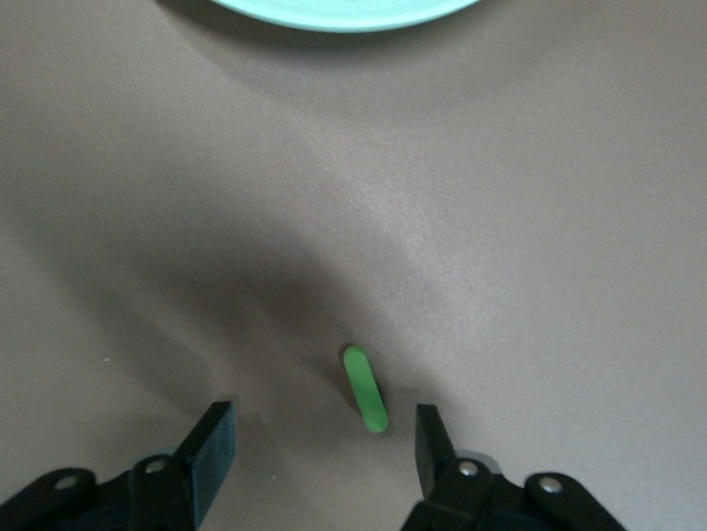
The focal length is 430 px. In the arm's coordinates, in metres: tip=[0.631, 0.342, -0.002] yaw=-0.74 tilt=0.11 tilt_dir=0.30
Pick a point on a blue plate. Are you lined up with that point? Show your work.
Blue plate: pixel (313, 21)
Spot straight below the gripper: (328, 420)
Offset right in the image ≈ -0.002 m
Offset up in the image ≈ 0.137 m
Image right, in the arm's axes = (cos(yaw), sin(yaw)) = (cos(-0.74), sin(-0.74)) = (0.738, -0.674)
Image up, in the arm's axes = (-sin(yaw), cos(yaw)) = (0.674, 0.738)
Move = offset right × image right + offset up × image up = -0.002 × (0.738, -0.674) + 0.137 × (0.674, 0.738) = (0.091, 0.102) m
Target = tip + move = (0.631, 0.342) + (0.091, 0.102) = (0.722, 0.444) m
Distance to move = √(0.091² + 0.102²) = 0.137 m
Lined up (within 0.02 m)? 0.137 ≥ 0.02, so no
